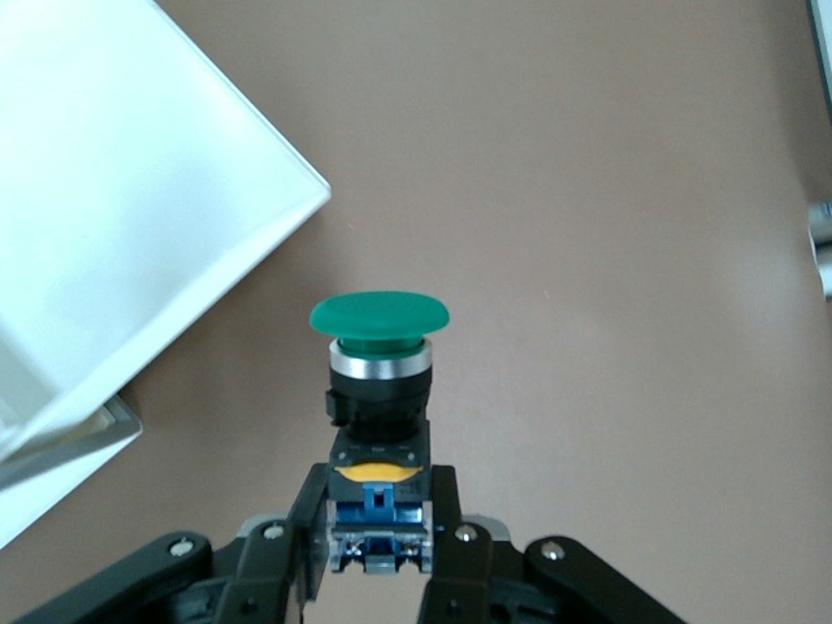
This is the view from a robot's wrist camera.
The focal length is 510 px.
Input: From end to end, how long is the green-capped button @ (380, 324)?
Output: ~4 cm
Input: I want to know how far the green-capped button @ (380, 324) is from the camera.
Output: ~14 cm
